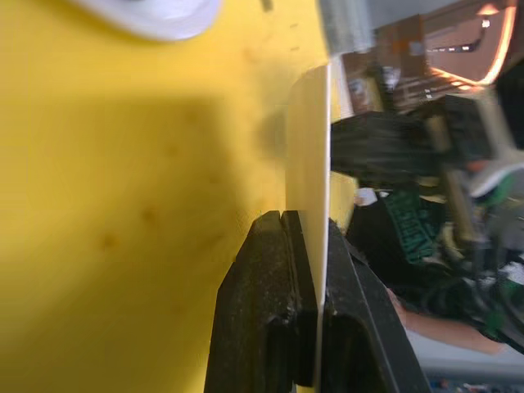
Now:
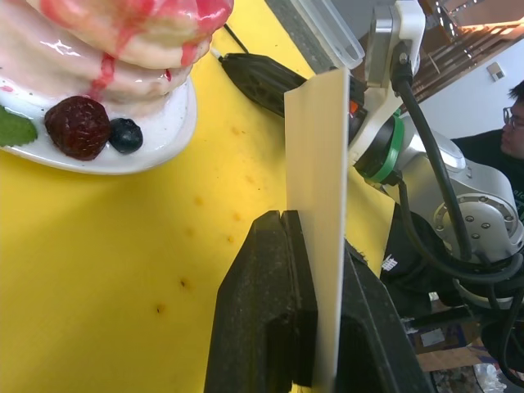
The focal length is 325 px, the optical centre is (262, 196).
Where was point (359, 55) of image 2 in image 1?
[368, 43]
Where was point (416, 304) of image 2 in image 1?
hidden
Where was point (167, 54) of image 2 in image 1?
out of view
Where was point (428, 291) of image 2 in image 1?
hidden
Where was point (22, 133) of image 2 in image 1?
out of view
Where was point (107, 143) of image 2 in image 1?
out of view
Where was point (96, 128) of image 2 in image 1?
out of view
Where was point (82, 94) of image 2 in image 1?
out of view
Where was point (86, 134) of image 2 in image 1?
out of view
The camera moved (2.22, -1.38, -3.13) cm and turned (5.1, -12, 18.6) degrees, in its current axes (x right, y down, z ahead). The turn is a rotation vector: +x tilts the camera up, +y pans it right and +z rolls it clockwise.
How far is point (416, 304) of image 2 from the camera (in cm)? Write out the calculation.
Match in image 1: hidden, so can't triangulate
Depth ≈ 93.5 cm
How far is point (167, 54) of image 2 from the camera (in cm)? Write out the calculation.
Match in image 1: out of view, so can't triangulate
Depth ≈ 10.2 cm
